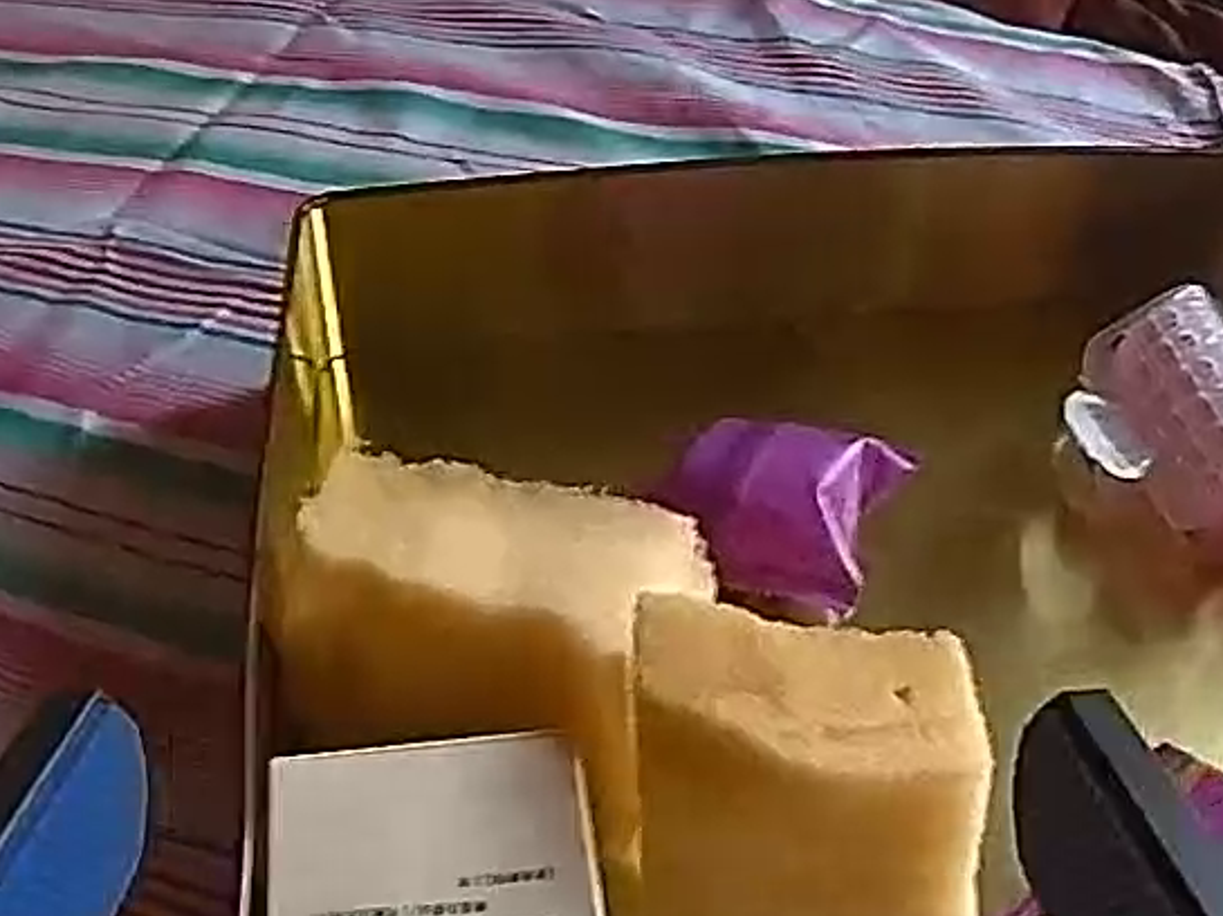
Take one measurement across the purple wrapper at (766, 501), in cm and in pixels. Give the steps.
True span ≈ 4.2 cm
Edge pixels: (676, 463), (856, 540)
Span in the image = √((856 - 676)² + (540 - 463)²) = 196 px
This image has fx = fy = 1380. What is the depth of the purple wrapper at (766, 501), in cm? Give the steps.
Distance from the camera = focal length · true span / span in the image = 1380 · 4.2 / 196 = 29.6 cm
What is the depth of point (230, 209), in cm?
43.3
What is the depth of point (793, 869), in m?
0.20
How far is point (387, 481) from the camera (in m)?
0.27
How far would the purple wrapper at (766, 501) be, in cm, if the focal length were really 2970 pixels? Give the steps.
Distance from the camera = focal length · true span / span in the image = 2970 · 4.2 / 196 = 63.6 cm
